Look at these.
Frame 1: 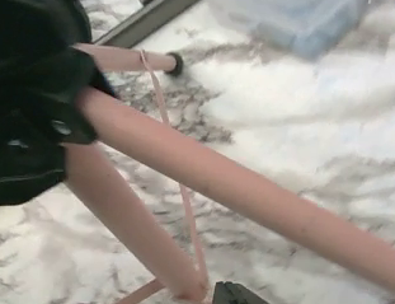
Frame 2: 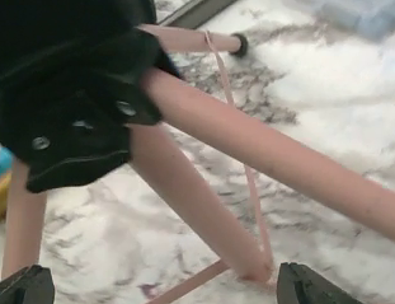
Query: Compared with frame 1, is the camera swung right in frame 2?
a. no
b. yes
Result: a. no
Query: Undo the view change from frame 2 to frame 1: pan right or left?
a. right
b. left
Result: b. left
